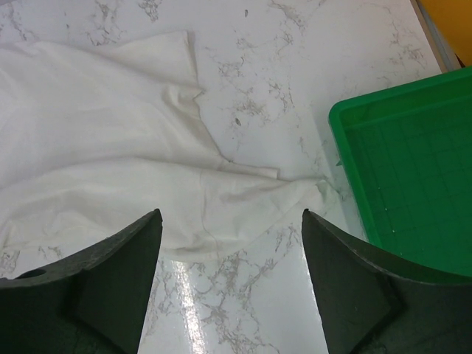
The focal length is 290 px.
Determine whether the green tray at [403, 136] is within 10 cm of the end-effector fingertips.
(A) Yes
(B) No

B

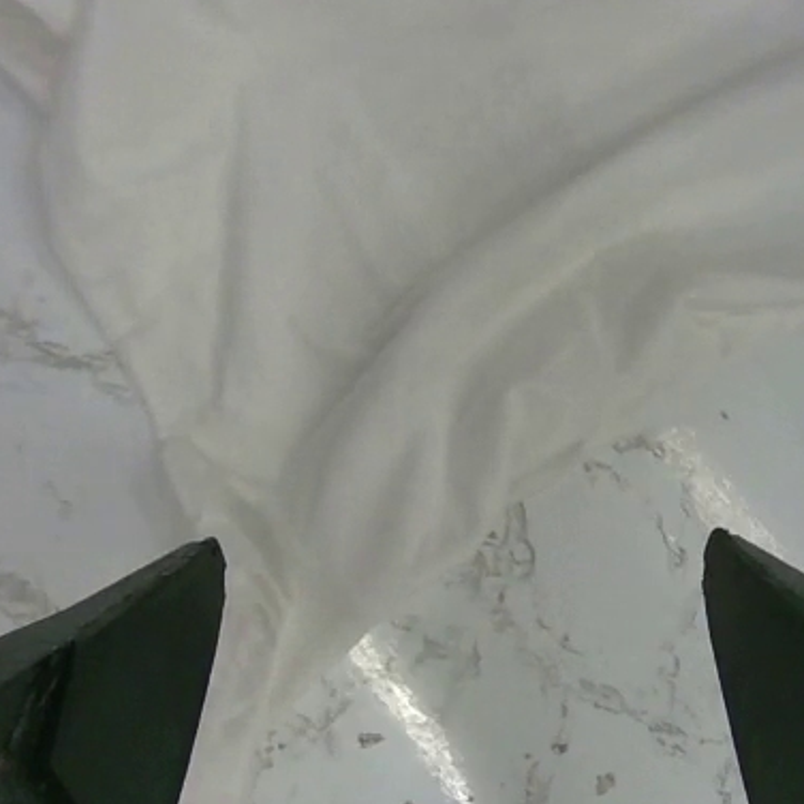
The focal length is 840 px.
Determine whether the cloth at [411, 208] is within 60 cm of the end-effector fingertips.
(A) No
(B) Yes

B

